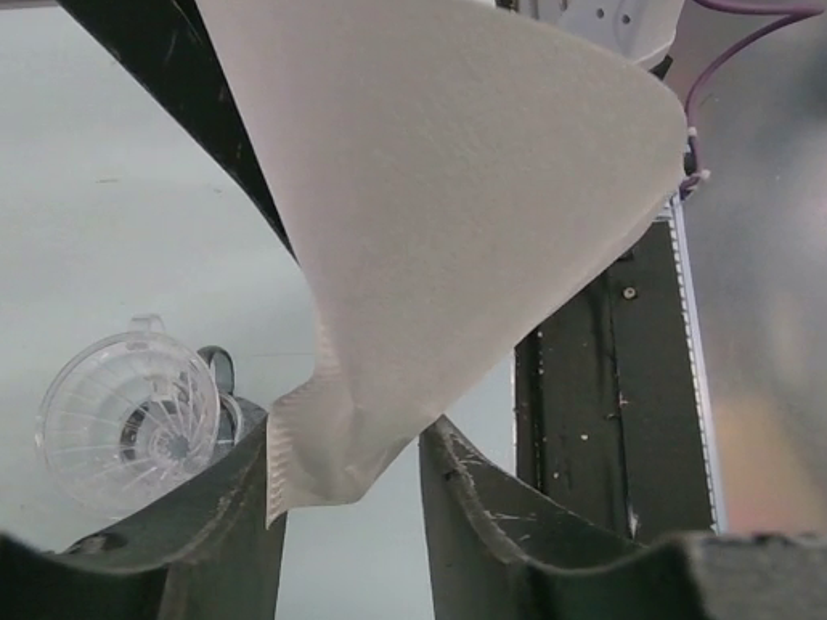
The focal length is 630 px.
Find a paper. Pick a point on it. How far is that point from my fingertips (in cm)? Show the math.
Where the fingertips would meet: at (354, 423), depth ≈ 14.9 cm
Paper: at (461, 158), depth ≈ 9.3 cm
Ahead = object depth - fingertip depth = 9.3 - 14.9 = -5.6 cm
Right of the fingertips ≈ 1.7 cm
Down from the fingertips ≈ -4.6 cm
Straight-line distance = √(ahead² + right² + down²) = √((-5.6)² + 1.7² + (-4.6)²) = 7.4 cm
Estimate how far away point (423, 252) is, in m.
0.101
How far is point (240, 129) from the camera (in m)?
0.105
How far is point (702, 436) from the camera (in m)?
0.479
